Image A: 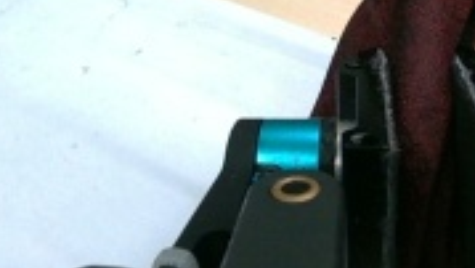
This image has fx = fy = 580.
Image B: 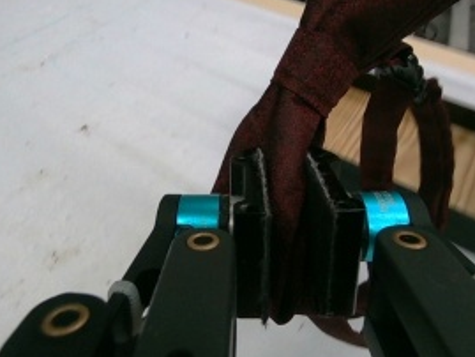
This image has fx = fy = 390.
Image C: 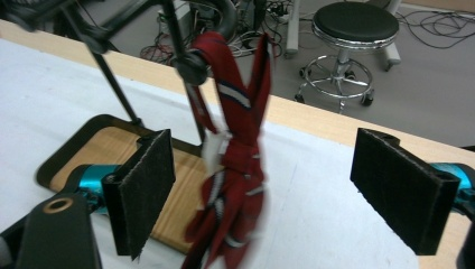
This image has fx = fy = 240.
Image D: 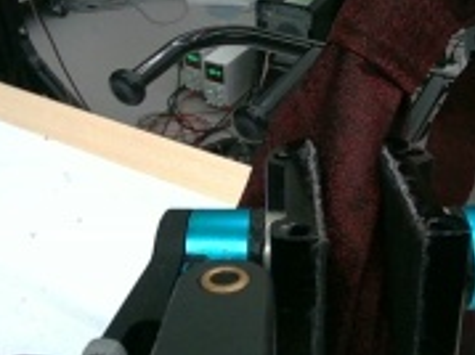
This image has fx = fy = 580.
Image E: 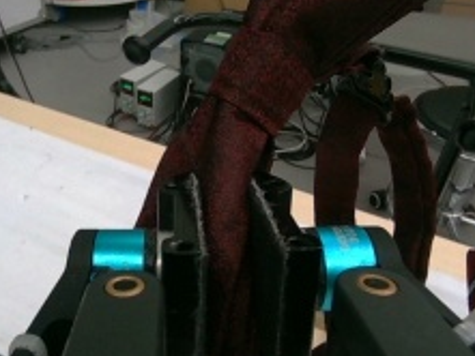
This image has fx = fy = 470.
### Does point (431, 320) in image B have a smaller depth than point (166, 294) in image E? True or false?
true

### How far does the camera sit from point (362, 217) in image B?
7.5 cm

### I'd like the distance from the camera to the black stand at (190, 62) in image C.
8.8 cm

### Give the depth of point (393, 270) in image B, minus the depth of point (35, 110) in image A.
-28.5 cm

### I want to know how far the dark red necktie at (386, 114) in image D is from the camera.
9.2 cm

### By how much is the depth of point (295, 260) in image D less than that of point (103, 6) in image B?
36.5 cm

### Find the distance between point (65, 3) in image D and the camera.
239.2 cm

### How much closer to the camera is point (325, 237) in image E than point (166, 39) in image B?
30.5 cm

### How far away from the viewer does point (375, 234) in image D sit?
9.2 cm

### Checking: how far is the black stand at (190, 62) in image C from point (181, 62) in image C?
0.3 cm

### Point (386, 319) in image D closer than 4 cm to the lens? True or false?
false

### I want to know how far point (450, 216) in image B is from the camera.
21.9 cm

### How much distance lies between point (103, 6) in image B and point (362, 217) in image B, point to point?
46.1 cm

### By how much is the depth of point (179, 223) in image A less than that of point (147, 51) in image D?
175.4 cm

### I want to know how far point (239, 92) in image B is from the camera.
33.1 cm

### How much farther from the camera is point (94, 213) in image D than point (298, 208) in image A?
35.8 cm

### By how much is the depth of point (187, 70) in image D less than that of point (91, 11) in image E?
93.9 cm

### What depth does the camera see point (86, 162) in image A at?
31.6 cm

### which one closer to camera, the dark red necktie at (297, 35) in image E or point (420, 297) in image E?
point (420, 297) in image E

